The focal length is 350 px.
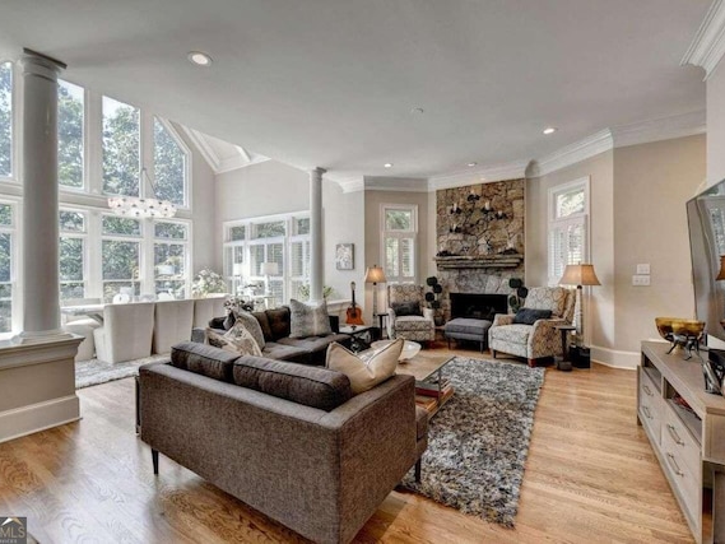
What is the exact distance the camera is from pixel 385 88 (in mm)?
3288

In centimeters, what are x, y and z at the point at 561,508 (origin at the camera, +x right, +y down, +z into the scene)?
(107, 128, 194)

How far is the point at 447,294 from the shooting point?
257 inches

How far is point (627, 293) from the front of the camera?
14.9ft

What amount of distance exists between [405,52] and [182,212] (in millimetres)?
7463

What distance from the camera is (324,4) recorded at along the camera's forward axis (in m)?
2.22

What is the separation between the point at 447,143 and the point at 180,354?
164 inches

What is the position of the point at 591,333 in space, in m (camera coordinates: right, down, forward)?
(3.15, 0.84, 4.94)

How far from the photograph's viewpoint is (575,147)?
16.6 ft

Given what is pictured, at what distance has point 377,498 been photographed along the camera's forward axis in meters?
1.62

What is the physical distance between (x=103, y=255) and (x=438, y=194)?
6958 mm

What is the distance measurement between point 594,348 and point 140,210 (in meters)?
6.91

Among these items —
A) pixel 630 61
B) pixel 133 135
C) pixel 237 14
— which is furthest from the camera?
pixel 133 135

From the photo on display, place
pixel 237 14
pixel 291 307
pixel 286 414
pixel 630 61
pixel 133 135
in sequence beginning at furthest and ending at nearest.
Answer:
pixel 133 135 → pixel 291 307 → pixel 630 61 → pixel 237 14 → pixel 286 414

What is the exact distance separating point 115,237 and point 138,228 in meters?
0.53

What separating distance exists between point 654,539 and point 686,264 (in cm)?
366

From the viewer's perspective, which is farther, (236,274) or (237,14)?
(236,274)

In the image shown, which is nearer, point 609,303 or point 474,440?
point 474,440

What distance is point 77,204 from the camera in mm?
6715

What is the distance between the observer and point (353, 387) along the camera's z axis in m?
1.73

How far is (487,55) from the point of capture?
9.23 ft

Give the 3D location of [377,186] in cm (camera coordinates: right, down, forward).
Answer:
(28, -162, 668)

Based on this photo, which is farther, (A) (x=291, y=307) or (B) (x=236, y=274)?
(B) (x=236, y=274)
